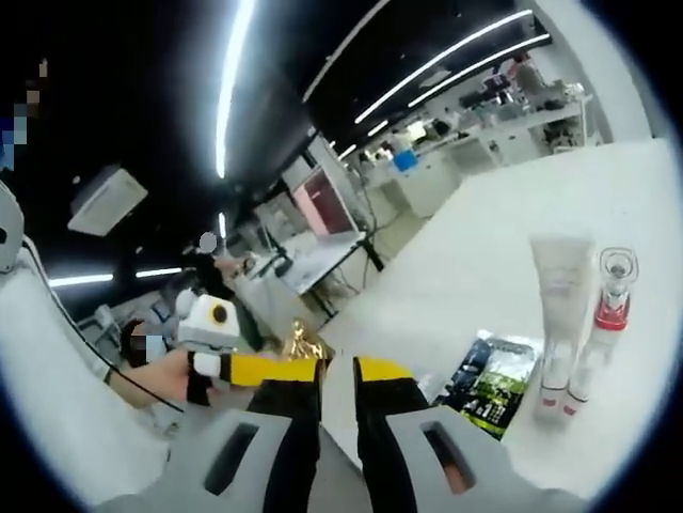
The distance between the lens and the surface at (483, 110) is 9.7 ft.
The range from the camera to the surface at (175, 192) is 9.3 ft.
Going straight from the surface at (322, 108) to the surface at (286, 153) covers 13.9 ft.
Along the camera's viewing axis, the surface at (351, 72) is 9.7 ft out.
